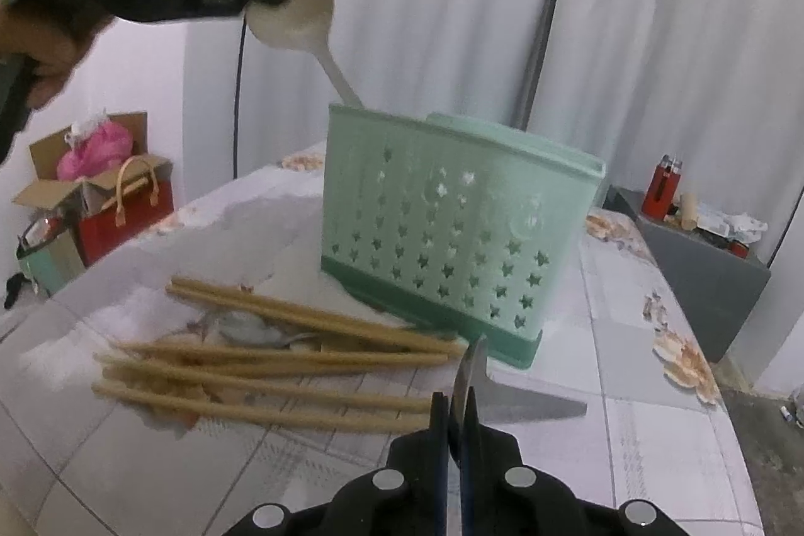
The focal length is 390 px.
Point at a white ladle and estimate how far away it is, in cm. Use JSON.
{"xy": [298, 24], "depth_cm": 17.5}
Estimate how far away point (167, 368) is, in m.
0.18
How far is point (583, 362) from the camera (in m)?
0.28
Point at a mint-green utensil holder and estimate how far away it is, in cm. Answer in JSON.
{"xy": [455, 221], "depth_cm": 23.7}
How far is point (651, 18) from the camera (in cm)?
75.6
